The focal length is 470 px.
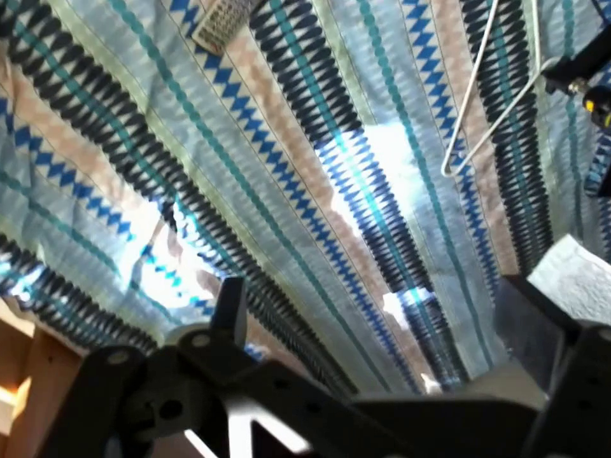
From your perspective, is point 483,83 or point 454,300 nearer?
point 483,83

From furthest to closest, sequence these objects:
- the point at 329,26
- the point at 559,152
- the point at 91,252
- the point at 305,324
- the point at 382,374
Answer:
the point at 382,374 → the point at 305,324 → the point at 559,152 → the point at 91,252 → the point at 329,26

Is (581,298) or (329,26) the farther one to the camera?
(329,26)

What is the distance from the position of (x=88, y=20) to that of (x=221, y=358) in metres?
0.65

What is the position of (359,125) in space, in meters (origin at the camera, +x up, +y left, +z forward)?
(0.181, -0.093, 0.821)

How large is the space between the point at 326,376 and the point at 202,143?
0.78m

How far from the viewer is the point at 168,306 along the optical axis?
0.96 meters

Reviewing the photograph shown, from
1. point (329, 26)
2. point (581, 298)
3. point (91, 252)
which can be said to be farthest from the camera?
point (91, 252)

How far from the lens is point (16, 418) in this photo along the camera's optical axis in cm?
76.3

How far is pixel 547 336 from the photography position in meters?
0.13

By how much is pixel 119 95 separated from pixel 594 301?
653 millimetres

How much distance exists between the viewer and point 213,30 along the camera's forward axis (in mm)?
689

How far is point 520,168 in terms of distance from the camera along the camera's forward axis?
983mm

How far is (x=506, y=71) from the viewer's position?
0.89 m

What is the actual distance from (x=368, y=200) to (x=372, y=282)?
9.47 inches

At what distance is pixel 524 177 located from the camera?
3.285ft

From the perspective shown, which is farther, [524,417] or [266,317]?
[266,317]

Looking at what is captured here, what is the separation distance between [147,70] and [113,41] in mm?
63

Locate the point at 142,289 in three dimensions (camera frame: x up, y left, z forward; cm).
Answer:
(-11.9, 32.2, 91.0)

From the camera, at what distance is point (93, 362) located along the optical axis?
0.338 ft

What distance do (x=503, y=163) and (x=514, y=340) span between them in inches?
35.09

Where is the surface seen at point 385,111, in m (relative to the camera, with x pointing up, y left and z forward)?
(0.205, -0.138, 0.818)

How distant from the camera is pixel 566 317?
131 millimetres
